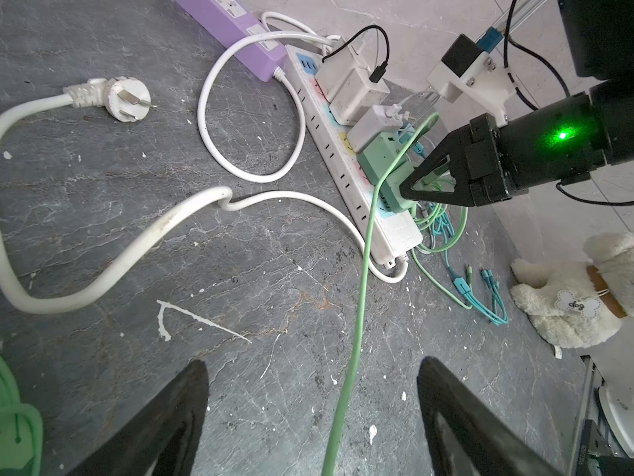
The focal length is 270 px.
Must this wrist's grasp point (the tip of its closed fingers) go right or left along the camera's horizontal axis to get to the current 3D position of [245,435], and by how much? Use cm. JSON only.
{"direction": "left", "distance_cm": 4.4}

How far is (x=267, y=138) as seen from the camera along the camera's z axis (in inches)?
11.73

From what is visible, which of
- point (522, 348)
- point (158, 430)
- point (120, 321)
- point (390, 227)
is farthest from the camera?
point (522, 348)

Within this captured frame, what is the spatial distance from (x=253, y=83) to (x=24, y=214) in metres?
0.256

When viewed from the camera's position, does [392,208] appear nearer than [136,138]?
No

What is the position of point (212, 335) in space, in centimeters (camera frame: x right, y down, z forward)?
(-7.3, 6.3, 18.7)

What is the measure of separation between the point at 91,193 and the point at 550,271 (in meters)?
0.700

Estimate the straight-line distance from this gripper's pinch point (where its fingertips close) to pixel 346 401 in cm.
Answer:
14.1

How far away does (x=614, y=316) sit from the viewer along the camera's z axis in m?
0.448

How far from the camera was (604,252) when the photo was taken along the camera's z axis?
1.434ft

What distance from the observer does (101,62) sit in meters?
0.217

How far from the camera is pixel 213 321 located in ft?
0.627

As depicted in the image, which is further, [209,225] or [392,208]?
[392,208]

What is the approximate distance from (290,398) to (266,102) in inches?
11.74

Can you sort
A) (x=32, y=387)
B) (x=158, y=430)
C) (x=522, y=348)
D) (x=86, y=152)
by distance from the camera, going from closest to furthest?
(x=158, y=430) < (x=32, y=387) < (x=86, y=152) < (x=522, y=348)

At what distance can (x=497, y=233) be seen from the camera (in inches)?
24.11

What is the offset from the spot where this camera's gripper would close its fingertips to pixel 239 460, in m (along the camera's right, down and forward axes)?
(-0.046, 0.081, 0.073)

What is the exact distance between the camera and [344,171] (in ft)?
1.053

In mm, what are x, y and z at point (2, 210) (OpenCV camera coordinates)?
(-179, -15, 149)

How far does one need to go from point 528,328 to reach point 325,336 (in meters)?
0.458

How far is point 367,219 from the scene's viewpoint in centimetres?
30.3

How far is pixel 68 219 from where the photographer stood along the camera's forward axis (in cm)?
16.4

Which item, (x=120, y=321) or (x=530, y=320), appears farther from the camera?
(x=530, y=320)

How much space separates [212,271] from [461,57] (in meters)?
0.280

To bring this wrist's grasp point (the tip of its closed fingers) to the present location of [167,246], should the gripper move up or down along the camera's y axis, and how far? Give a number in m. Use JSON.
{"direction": "up", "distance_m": 0.042}

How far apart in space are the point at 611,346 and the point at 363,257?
708 mm

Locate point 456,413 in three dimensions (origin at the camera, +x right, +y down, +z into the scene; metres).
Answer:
(0.036, 0.042, 0.072)
